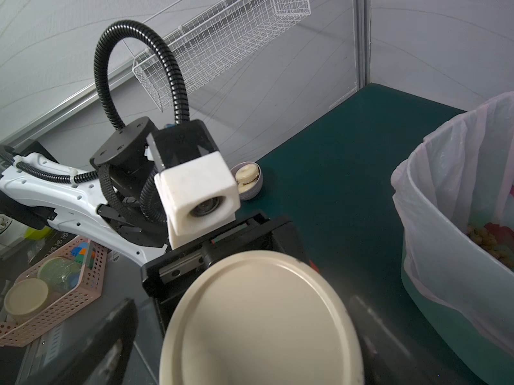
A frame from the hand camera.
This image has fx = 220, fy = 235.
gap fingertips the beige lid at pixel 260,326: 0.4 inches
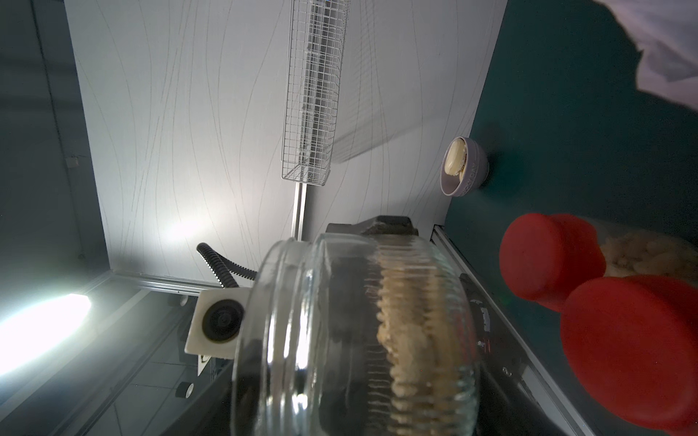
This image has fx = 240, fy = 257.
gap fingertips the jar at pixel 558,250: 6.3 inches
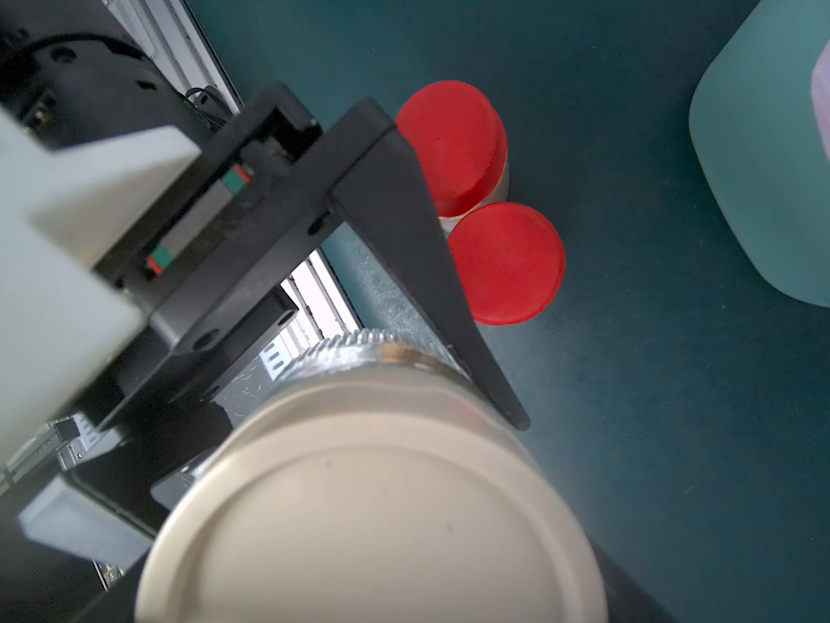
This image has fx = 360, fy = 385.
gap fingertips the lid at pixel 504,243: 6.3 inches
